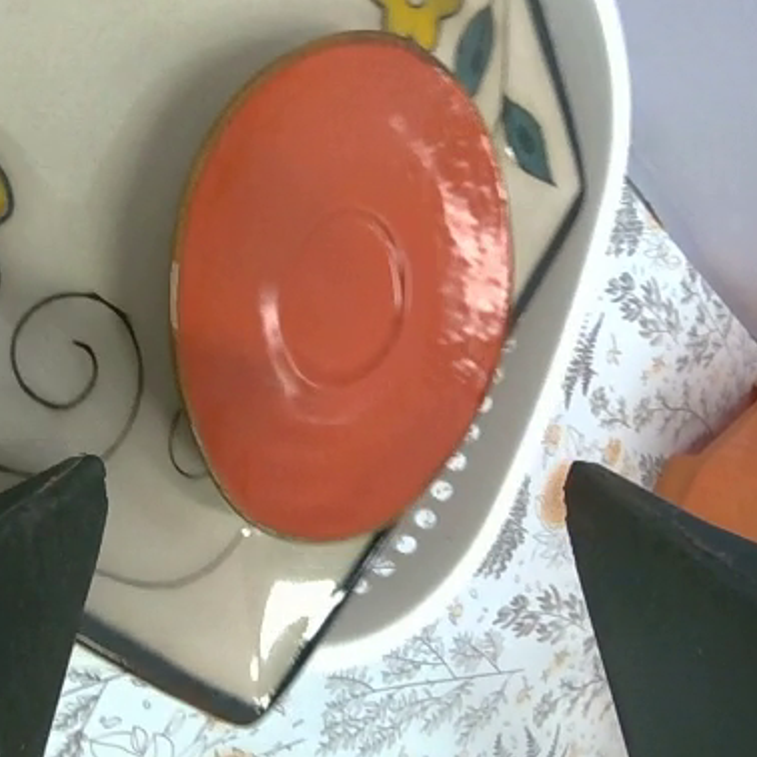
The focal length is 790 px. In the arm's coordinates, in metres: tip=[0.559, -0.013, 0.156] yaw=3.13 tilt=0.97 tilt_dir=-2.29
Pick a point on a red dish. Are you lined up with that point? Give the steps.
Red dish: pixel (345, 245)
Where the gripper would land, going straight down: (234, 445)
Gap right in the picture ≈ 0.034 m
Gap up in the picture ≈ 0.042 m
Picture right, in the arm's axes = (cos(yaw), sin(yaw)) = (cos(3.13), sin(3.13)) = (-1.000, 0.012)
Picture up, in the arm's axes = (-sin(yaw), cos(yaw)) = (-0.012, -1.000)
Move = gap right · picture right + gap up · picture up = 0.034 · (-1.000, 0.012) + 0.042 · (-0.012, -1.000) = (-0.035, -0.042) m
Goal = tip + move = (0.559, -0.013) + (-0.035, -0.042) = (0.524, -0.055) m
Distance to move = √((-0.035)² + (-0.042)²) = 0.055 m
Lined up (within 0.02 m)? 0.055 ≥ 0.02, so no
